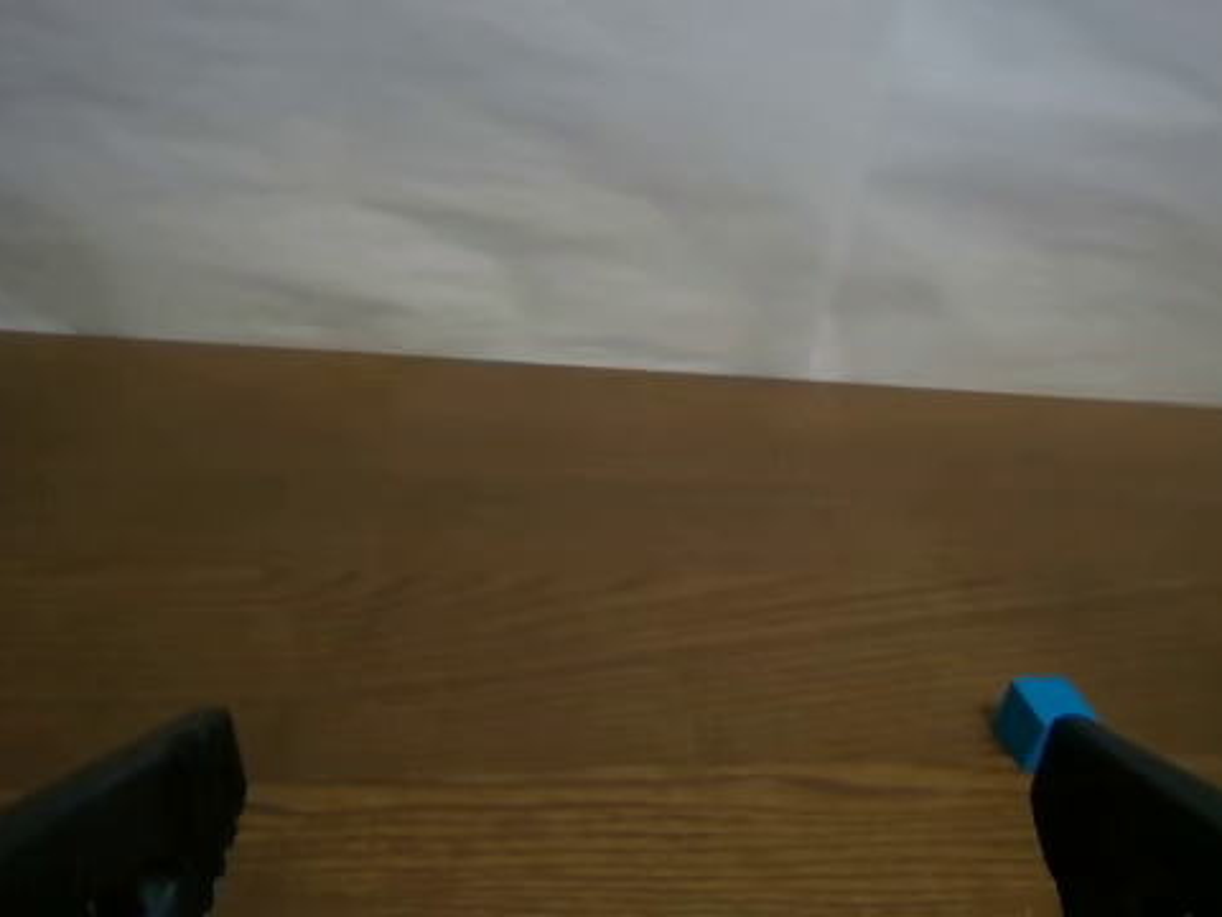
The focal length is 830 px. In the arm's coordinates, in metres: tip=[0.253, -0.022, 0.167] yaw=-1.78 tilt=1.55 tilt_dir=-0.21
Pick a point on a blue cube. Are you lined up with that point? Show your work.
Blue cube: at (1022, 727)
Spot straight below the gripper: below the image
Offset right in the image ≈ 0.172 m
Offset up in the image ≈ 0.190 m
Image right, in the arm's axes = (cos(yaw), sin(yaw)) = (cos(-1.78), sin(-1.78)) = (-0.208, -0.978)
Image up, in the arm's axes = (-sin(yaw), cos(yaw)) = (0.978, -0.208)
Move = offset right × image right + offset up × image up = 0.172 × (-0.208, -0.978) + 0.190 × (0.978, -0.208) = (0.150, -0.208) m
Goal = tip + move = (0.253, -0.022) + (0.150, -0.208) = (0.403, -0.230) m
Length of the move = √(0.150² + (-0.208)²) = 0.256 m
Lined up (within 0.02 m)? 0.256 ≥ 0.02, so no
